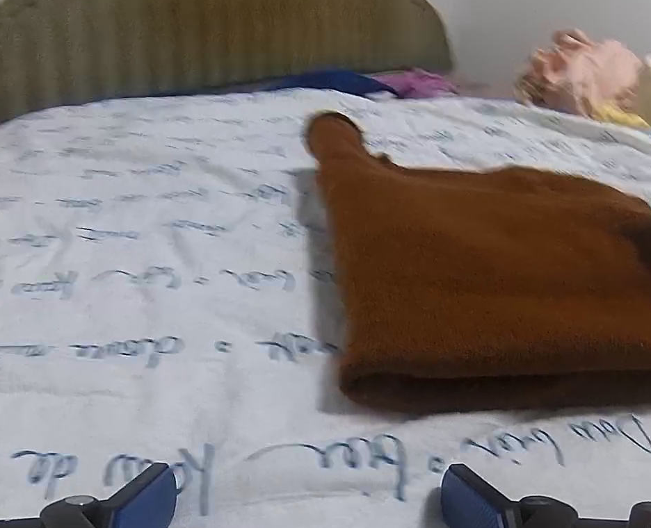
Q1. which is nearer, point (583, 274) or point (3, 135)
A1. point (583, 274)

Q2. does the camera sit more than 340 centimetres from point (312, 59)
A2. no

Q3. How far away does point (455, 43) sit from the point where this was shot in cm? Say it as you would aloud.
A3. two hundred twenty-one centimetres

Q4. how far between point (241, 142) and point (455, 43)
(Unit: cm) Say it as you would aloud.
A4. two hundred three centimetres

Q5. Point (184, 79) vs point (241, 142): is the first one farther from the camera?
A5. yes

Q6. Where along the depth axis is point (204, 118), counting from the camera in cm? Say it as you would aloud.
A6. sixty-one centimetres

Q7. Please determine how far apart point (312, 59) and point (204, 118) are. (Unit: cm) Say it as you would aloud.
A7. one hundred seven centimetres

